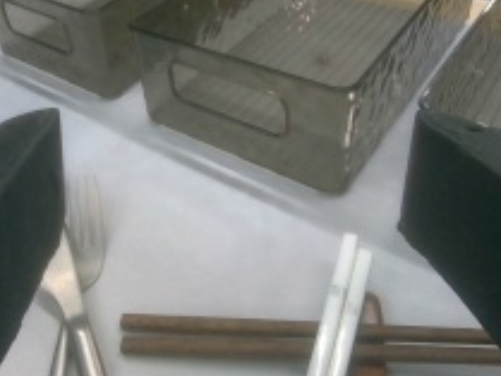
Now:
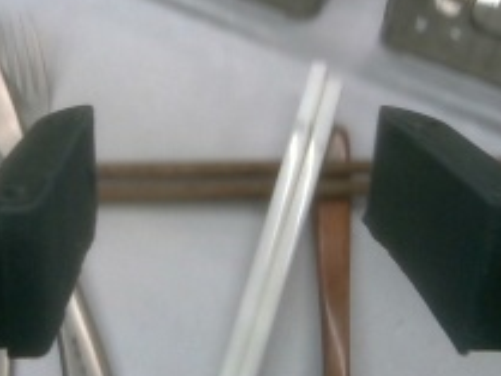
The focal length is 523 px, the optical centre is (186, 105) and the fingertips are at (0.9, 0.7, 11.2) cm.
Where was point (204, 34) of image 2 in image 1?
[245, 203]
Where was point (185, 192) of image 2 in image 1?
[228, 348]
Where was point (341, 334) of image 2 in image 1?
out of view
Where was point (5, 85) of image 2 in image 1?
[67, 237]
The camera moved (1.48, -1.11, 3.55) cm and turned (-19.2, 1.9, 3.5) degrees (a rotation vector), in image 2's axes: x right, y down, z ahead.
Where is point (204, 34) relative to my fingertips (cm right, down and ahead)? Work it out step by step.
Match in image 1: (245, 203)
Lens distortion: small
Without the rotation = (245, 203) rotated by (19.2, -1.9, -3.5) degrees = (228, 23)
Disparity in x = 228 − 204 = 24 px
Pixels from centre = 228 − 186 = 42 px
Depth = (focal length × move right − pixels from centre × move ahead) / disparity = (523 × 1.48 − 42 × 3.55) / 24 = (774.04 − 149.1) / 24 = 624.94 / 24 = 26.0 cm
Right of the camera = (x − centre x) × depth / focal length = (204 − 186) × 26.0 / 523 = 0.9 cm
Down from the camera = (y − centre y) × depth / focal length = (34 − 105) × 26.0 / 523 = -3.5 cm
Offset = (right, down, depth) − fingertips = (0.9, -3.5, 26.0) − (0.9, 0.7, 11.2) = (0.0, -4.2, 14.8) cm
If I closed now, would that point be between the fingertips? no
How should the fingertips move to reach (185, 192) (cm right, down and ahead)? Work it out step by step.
Match in image 1: (228, 348)
Lens distortion: small
Without the rotation = (228, 348) rotated by (19.2, -1.9, -3.5) degrees = (216, 155)
Disparity in y = 155 − 192 = -37 px
Pixels from centre = 155 − 105 = 50 px
Depth = (focal length × move down − pixels from centre × move ahead) / disparity = (523 × (-1.11) − 50 × 3.55) / (-37) = (-580.53 − 177.5) / (-37) = -758.03 / (-37) = 20.5 cm
Right of the camera = (x − centre x) × depth / focal length = (185 − 186) × 20.5 / 523 = 0.0 cm
Down from the camera = (y − centre y) × depth / focal length = (192 − 105) × 20.5 / 523 = 3.4 cm
Offset = (right, down, depth) − fingertips = (0.0, 3.4, 20.5) − (0.9, 0.7, 11.2) = (-0.9, 2.7, 9.3) cm
If I closed now, would that point be between the fingertips? no
